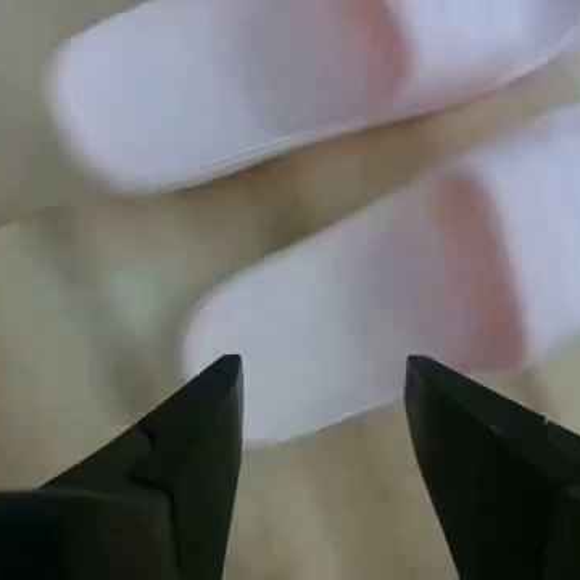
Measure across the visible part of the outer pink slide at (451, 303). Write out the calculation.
True size ≈ 10.1 cm
Opposite edges: (394, 194), (487, 369)
Size in pixels = sqrt((487 - 394)^2 + (369 - 194)^2) = 198 px
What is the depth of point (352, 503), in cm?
25.8
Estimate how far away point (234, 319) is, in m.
0.251
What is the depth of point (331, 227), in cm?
25.8
